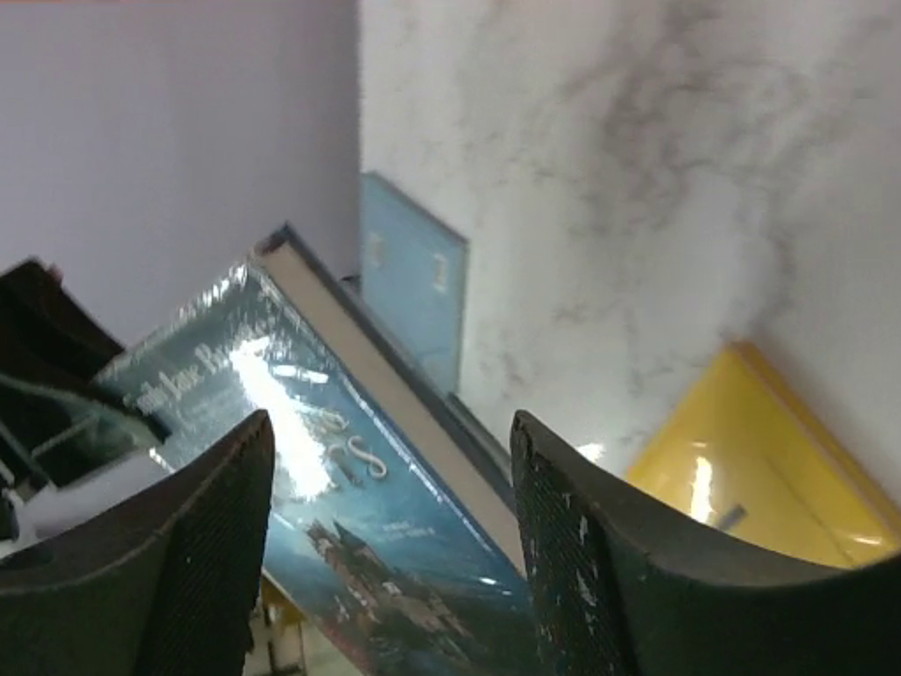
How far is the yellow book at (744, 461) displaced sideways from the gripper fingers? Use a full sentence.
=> The left-right offset of the yellow book at (744, 461) with respect to the end effector is 16.3 cm right.
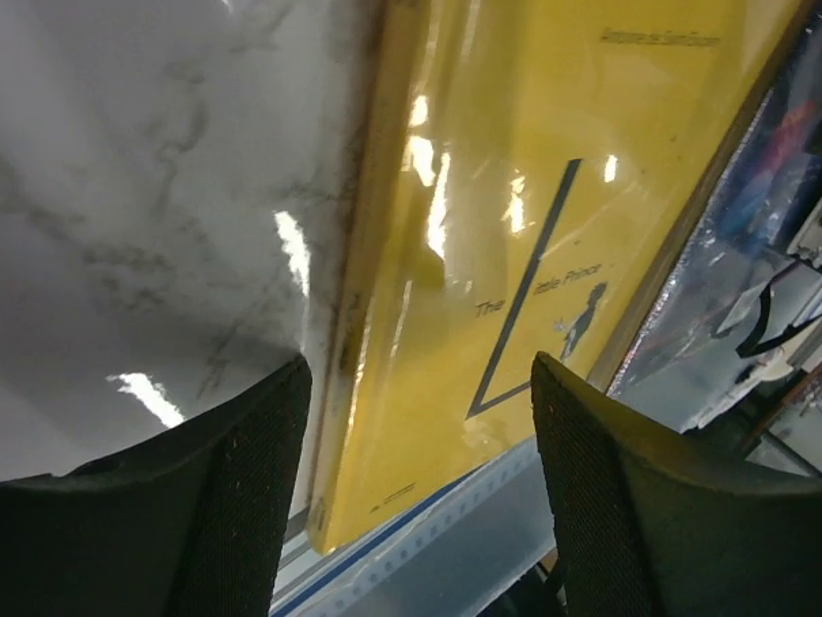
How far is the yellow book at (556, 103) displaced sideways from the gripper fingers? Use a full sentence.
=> The left-right offset of the yellow book at (556, 103) with respect to the end effector is 3.3 cm right.
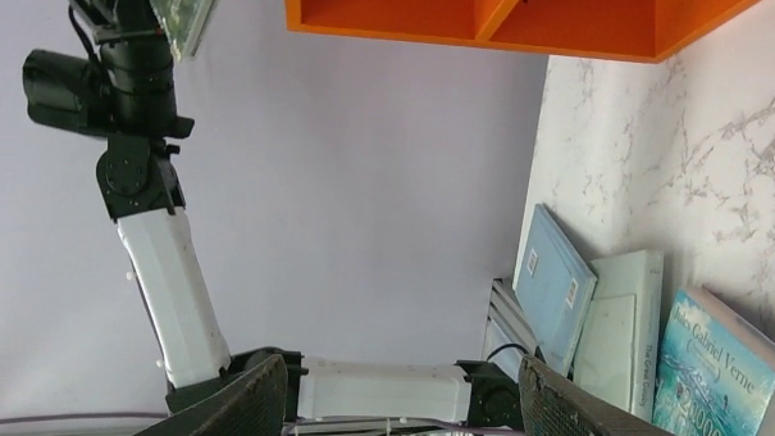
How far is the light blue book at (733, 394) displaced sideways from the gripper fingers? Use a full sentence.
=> The left-right offset of the light blue book at (733, 394) with respect to the end effector is 21.4 cm right.
